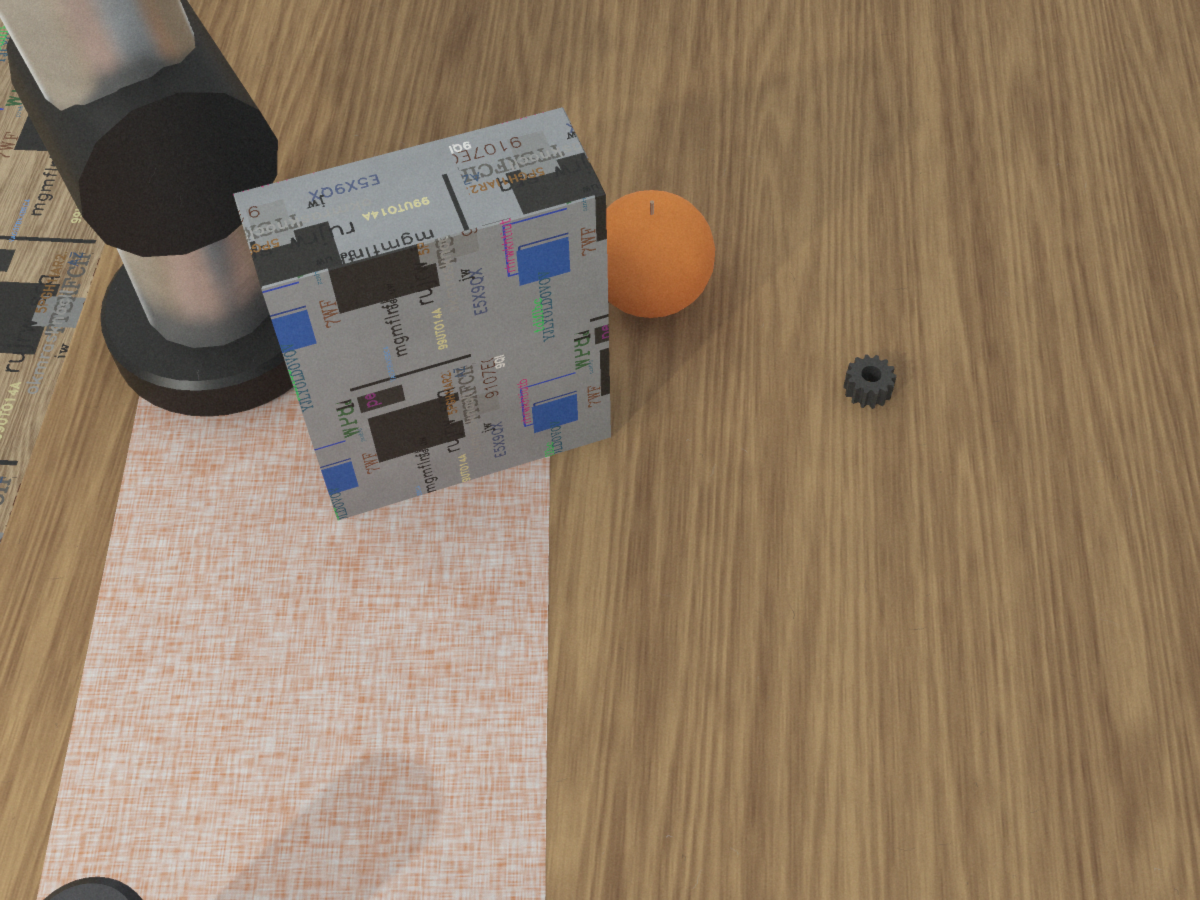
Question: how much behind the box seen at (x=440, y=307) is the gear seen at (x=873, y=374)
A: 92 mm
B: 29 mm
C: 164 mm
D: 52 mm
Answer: C

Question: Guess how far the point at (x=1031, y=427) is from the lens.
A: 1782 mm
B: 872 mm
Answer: B

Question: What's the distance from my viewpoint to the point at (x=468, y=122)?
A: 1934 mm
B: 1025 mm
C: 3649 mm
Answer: B

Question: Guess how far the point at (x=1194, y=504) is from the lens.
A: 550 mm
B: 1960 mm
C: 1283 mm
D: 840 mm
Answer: D

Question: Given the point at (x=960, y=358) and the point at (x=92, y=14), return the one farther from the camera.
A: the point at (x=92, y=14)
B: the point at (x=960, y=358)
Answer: B

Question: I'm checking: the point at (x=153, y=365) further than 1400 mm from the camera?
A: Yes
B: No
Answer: B

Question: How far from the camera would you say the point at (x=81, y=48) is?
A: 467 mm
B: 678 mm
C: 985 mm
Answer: B

